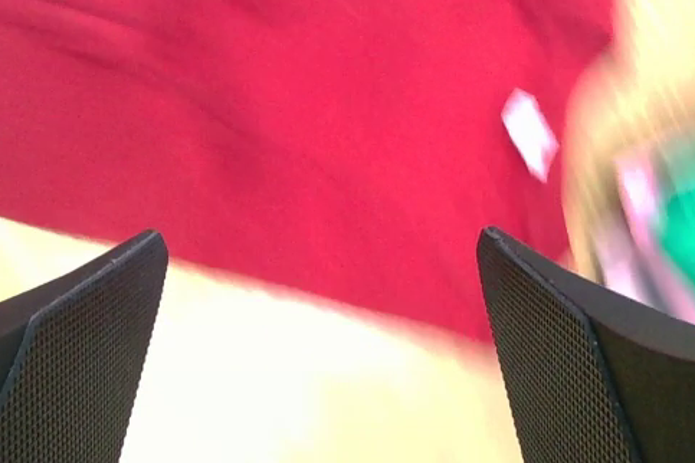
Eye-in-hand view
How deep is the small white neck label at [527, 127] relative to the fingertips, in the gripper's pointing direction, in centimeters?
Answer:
16.0
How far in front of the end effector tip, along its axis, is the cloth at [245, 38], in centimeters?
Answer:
17.4
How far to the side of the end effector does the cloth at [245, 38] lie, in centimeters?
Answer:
4.5 left
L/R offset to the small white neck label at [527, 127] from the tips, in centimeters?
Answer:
12.2 right
